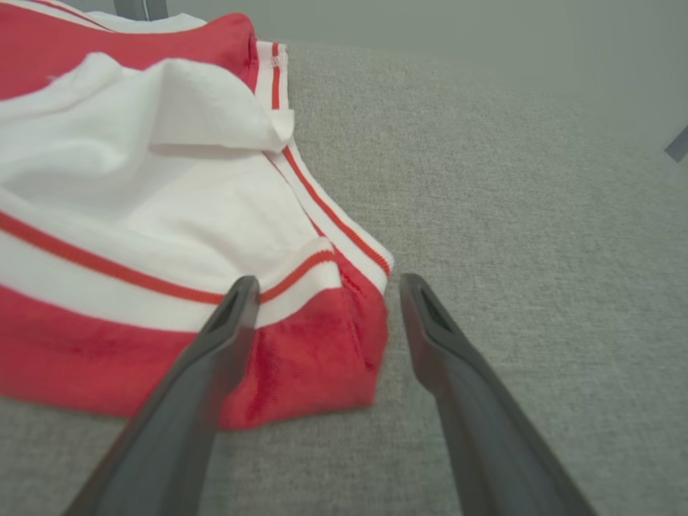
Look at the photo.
Out of pixel x=489, y=411 and pixel x=210, y=248, closest to the camera is pixel x=489, y=411.
In this image, the depth of pixel x=175, y=191 is roughly 0.110 m.
In the real scene, pixel x=153, y=152 and pixel x=489, y=411 are separated by 0.117 m, point to point.
The camera is separated from pixel x=153, y=152 by 0.109 m.
The estimated depth of pixel x=76, y=141 from the camera is 0.094 m.
The distance between the lens and pixel x=671, y=107 is 0.667 m.
The distance between the lens and pixel x=122, y=142 is 0.098 m.
